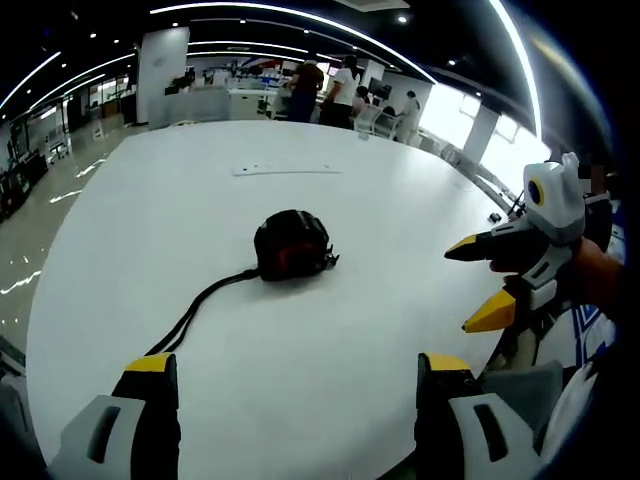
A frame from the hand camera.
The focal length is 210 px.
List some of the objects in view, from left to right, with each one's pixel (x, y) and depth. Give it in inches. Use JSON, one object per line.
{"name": "white plastic strip", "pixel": [252, 169], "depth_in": 18.5}
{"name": "black tape measure", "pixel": [290, 244], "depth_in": 8.8}
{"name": "white chair", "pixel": [364, 122], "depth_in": 114.0}
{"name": "white chair", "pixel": [385, 126], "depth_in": 126.6}

